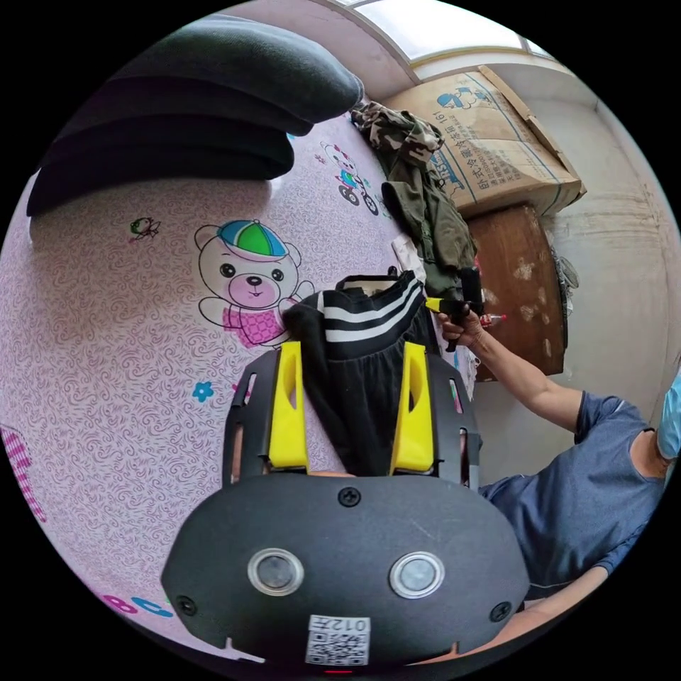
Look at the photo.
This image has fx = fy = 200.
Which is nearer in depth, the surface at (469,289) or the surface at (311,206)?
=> surface at (311,206)
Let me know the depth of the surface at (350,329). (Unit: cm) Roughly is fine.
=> 21
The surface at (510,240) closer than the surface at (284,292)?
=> no
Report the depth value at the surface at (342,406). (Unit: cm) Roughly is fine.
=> 20
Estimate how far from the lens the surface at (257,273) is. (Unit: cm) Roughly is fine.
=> 18
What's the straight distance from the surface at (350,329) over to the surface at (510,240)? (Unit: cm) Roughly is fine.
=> 130
